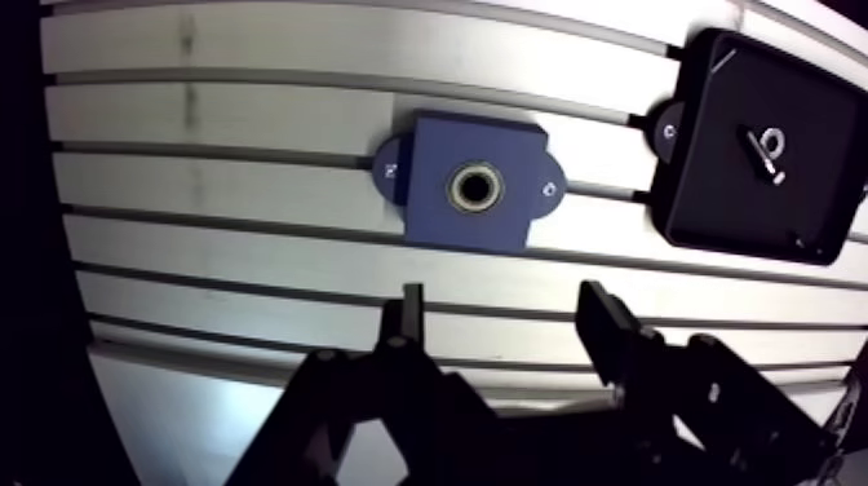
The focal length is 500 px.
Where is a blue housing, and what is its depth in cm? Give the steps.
Position in the image: (439, 222)
Opposite edges: (371, 172), (567, 191)
Size in the image = sqrt((567 - 371)^2 + (191 - 172)^2) = 197 px
Actual size: about 12.0 cm
Distance = focal length * actual size / size in the image = 500 * 12.0 / 197 = 30.5 cm
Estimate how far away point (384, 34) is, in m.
0.262
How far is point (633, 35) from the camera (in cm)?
26.6
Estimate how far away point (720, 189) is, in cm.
30.2
